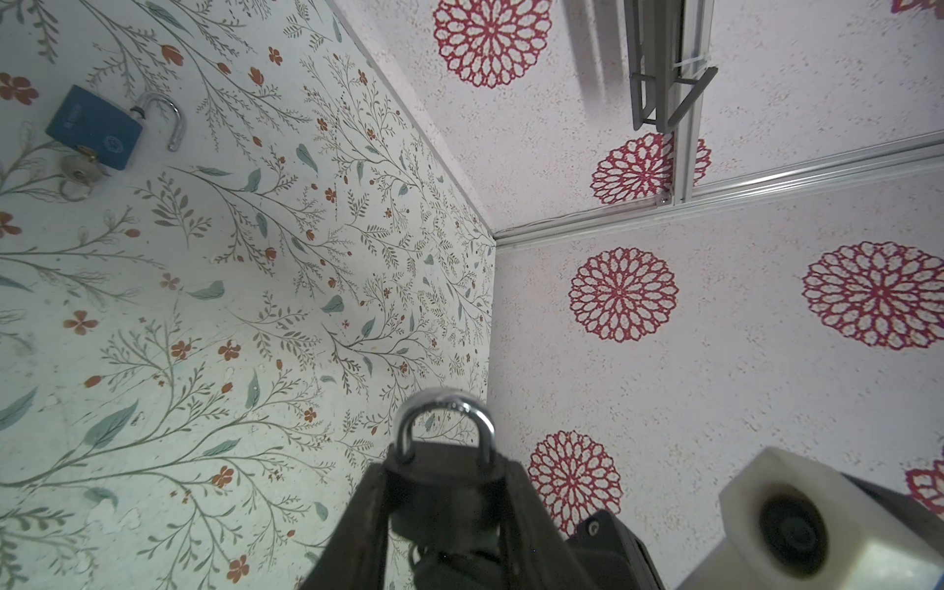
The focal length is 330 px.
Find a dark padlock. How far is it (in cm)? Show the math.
Position in the image: (447, 480)
Edges: (384, 463), (504, 476)
Apparent size = √((504 − 384)² + (476 − 463)²) = 121 px
Real size ≈ 3.1 cm
Distance = focal length × real size ÷ apparent size = 330 × 3.1 ÷ 121 = 8.5 cm
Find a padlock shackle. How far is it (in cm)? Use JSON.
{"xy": [437, 398], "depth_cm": 8.2}
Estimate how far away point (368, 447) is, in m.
0.411
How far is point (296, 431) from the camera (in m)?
0.332
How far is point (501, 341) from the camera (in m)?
0.809
